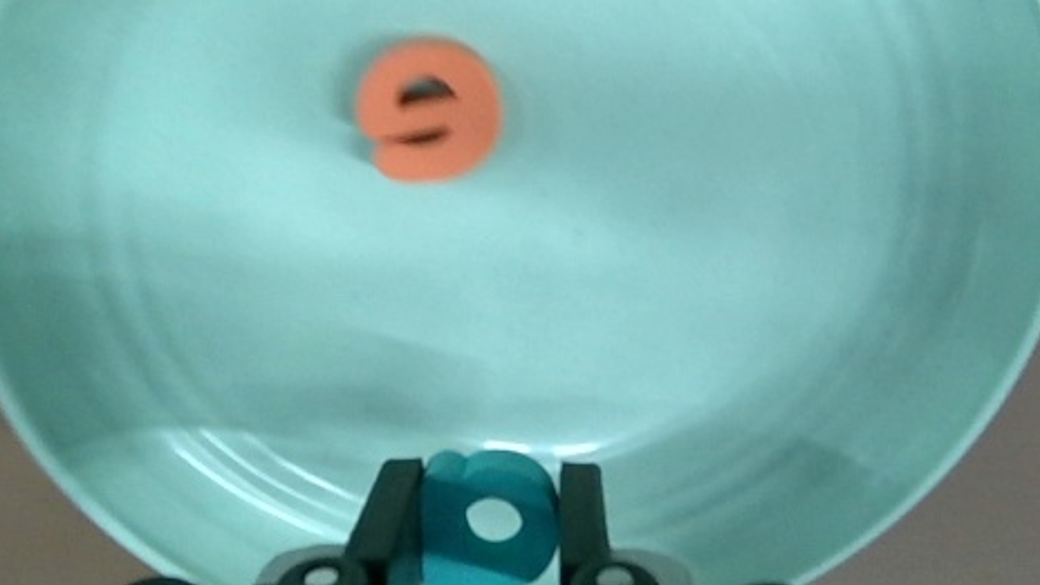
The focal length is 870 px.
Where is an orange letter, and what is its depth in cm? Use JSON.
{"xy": [429, 108], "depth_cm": 15.6}
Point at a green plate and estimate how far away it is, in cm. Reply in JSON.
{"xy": [743, 270], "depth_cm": 18.2}
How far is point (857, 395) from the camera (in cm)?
19.2
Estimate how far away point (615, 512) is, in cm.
20.6
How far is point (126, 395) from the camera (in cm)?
17.1
